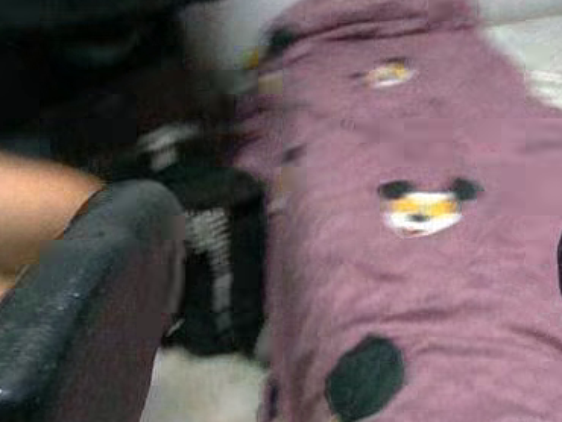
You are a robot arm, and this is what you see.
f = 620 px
Range to the spot at pixel (488, 151)? (Unit: cm) Tell me briefly. I'd say 87.4 cm.
Given the spot at pixel (105, 11) and the spot at pixel (331, 415), return the one closer to the camera. Tell me briefly. The nearer one is the spot at pixel (331, 415).
Ranking the spot at pixel (546, 137) and the spot at pixel (546, 383) by distance from the camera, which comes out farther? Tell me briefly. The spot at pixel (546, 137) is further away.
Estimate how far from the lens the spot at pixel (378, 245) is. (Unit: cm) Tell me briefly. It's about 74.8 cm away.
depth from camera for the spot at pixel (527, 219)
(Unit: cm) Tell me briefly. Roughly 72.6 cm.
How far do you reckon the spot at pixel (488, 151) is from the spot at pixel (527, 219)? (Unit: cm) Tell me briefly. Just about 17.7 cm.
